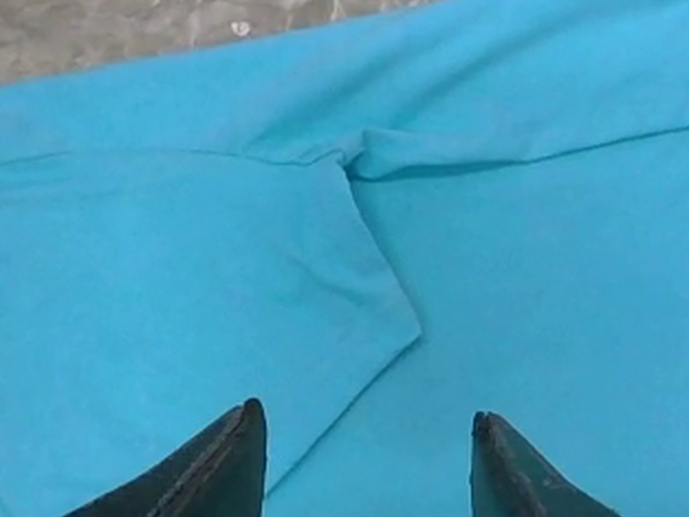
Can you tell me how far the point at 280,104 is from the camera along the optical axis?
35.4cm

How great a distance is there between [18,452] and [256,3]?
20.1 cm

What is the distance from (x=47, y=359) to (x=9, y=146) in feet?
0.28

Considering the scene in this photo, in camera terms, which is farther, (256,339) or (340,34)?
(340,34)

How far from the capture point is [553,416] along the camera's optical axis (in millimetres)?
338

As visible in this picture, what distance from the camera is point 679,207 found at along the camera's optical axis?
363mm

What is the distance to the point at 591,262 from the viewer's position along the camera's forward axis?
1.159 ft

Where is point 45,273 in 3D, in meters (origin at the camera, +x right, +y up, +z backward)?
(-0.111, -0.006, -0.329)

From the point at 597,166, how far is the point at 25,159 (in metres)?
0.23

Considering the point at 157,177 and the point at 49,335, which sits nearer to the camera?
the point at 49,335

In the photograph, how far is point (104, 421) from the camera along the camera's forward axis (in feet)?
1.04

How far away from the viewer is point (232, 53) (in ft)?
1.18

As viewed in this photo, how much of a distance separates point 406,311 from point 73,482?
0.14 metres

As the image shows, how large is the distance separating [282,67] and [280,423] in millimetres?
145

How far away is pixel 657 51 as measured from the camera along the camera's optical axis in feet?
1.24

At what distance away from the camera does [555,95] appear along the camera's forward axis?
0.37 metres

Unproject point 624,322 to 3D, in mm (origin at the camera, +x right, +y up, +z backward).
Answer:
(116, -26, -349)

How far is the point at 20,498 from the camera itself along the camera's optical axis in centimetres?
31.0

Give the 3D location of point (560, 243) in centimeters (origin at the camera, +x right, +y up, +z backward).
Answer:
(8.9, 0.6, -35.4)

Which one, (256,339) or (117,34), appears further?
(117,34)
